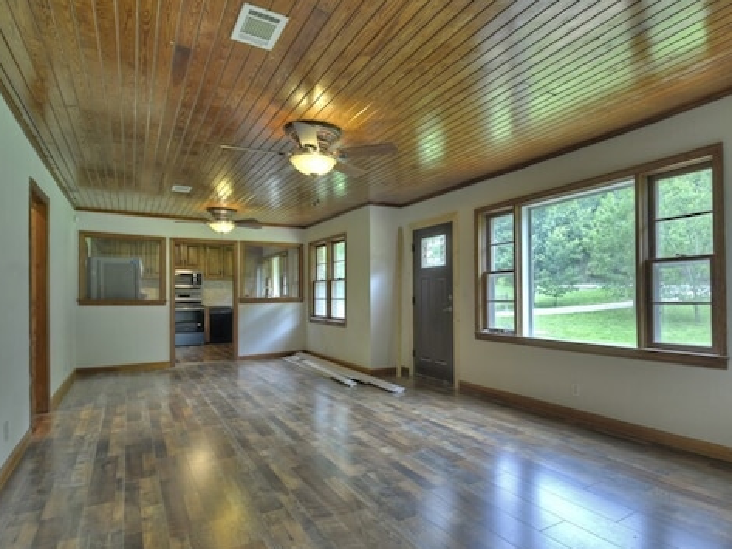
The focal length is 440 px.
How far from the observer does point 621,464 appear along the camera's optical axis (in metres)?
2.91

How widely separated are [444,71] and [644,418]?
10.1 feet

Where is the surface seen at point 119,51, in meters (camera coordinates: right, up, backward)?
(-1.36, 1.24, -2.62)

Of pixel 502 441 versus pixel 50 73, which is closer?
pixel 50 73

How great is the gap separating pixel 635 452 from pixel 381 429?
205cm

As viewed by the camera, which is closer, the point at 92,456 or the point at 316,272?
the point at 92,456

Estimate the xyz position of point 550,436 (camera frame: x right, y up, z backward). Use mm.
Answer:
(1554, -1368, -3535)

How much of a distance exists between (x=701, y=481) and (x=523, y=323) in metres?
2.19

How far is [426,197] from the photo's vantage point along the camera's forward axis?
612cm

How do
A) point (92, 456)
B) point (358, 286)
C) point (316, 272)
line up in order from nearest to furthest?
point (92, 456), point (358, 286), point (316, 272)

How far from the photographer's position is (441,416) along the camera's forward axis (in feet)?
14.0

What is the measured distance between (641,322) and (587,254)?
2.70 feet

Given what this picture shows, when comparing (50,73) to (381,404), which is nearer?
(50,73)

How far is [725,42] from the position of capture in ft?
7.88

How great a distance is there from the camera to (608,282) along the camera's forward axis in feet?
12.4

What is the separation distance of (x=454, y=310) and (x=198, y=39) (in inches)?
159

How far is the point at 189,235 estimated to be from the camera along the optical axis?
25.9 ft

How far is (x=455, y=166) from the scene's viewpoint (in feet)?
15.7

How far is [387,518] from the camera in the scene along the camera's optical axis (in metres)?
2.33

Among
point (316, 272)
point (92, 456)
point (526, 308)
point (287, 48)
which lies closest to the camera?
point (287, 48)

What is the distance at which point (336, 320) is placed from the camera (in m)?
7.62

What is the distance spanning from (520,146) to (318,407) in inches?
132

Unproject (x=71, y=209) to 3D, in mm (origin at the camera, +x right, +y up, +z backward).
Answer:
(-4248, 927, -6799)
